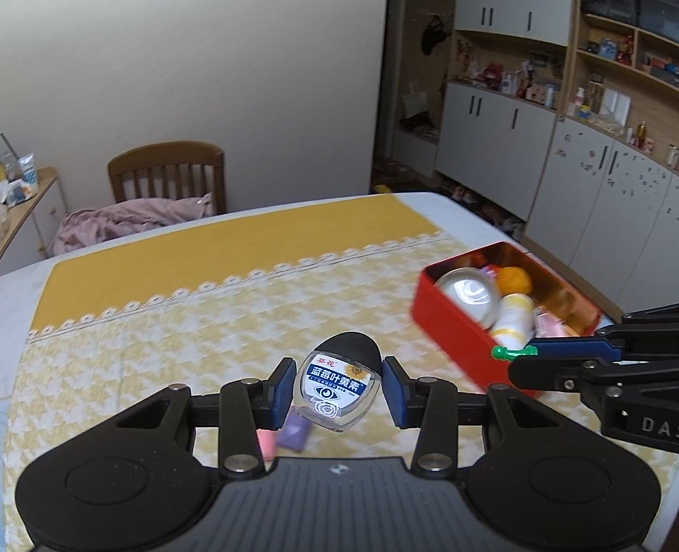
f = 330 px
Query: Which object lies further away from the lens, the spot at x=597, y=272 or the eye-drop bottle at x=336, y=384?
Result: the spot at x=597, y=272
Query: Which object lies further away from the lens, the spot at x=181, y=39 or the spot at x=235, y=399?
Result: the spot at x=181, y=39
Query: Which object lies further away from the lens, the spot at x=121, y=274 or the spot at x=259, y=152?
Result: the spot at x=259, y=152
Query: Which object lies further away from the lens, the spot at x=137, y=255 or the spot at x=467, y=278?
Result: the spot at x=137, y=255
